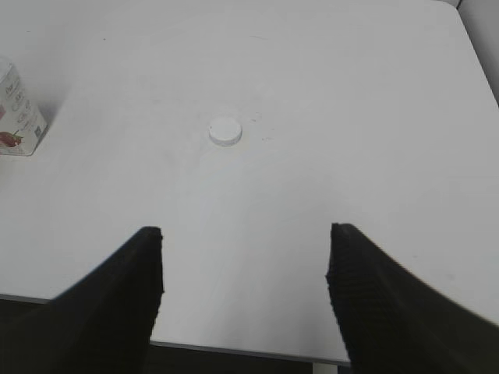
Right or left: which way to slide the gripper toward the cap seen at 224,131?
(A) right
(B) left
B
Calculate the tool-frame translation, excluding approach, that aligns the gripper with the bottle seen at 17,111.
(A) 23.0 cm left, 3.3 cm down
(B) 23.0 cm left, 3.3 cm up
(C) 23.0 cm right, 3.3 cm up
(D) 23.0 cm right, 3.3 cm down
A
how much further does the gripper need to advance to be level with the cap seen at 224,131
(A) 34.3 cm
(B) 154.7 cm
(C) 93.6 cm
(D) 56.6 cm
A
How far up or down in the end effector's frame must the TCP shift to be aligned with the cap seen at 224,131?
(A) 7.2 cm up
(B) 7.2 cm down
B
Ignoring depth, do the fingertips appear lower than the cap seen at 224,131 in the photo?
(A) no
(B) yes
B
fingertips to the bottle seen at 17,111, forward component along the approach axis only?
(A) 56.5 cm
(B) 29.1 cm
B
